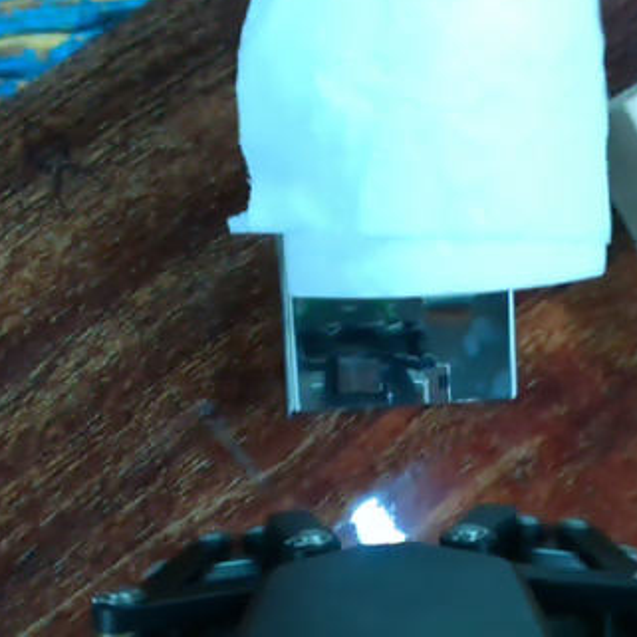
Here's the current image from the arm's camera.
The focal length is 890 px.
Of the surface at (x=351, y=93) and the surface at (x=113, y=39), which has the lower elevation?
The surface at (x=113, y=39) is lower.
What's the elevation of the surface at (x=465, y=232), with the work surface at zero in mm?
It's 118 millimetres up.
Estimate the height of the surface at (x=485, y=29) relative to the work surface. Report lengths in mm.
Its height is 120 millimetres.
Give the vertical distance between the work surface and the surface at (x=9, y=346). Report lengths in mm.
It's 0 millimetres up.
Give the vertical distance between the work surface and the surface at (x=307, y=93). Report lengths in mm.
Its height is 102 millimetres.
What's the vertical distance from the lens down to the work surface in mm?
The camera is at 380 millimetres.
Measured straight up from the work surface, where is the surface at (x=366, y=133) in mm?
It's 112 millimetres up.
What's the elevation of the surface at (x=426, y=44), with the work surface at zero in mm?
Its height is 119 millimetres.
